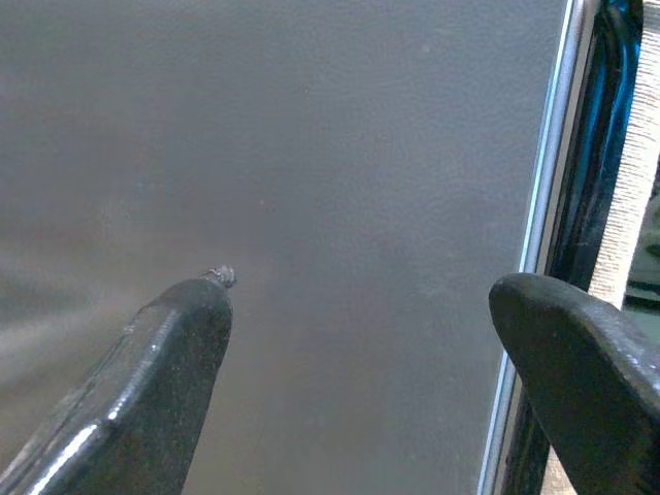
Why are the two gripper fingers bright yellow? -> They aren't yellow; both fingers are dark, close to black.
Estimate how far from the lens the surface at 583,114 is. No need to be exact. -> Around 16 cm
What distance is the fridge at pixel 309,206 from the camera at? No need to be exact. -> Around 21 cm
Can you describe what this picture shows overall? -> Two dark, glossy gripper fingers reach in from the bottom corners in front of a large, smooth grey panel that fills most of the view. Along the right side there is a shiny edge, a dark strip with blue reflections and a pale textured strip. A soft patch of light falls across the lower left of the panel.
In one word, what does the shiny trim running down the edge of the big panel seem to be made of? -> Metal
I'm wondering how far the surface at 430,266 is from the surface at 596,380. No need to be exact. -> Around 13 cm
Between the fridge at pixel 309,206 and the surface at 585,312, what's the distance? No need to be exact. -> Around 15 cm
